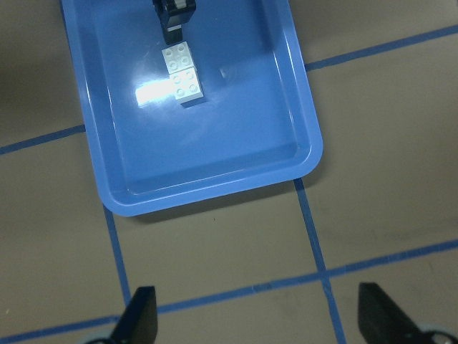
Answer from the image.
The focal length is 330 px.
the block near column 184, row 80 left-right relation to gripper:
Left.
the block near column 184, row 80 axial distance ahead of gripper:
25 cm.
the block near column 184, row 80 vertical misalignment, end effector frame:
14 cm up.
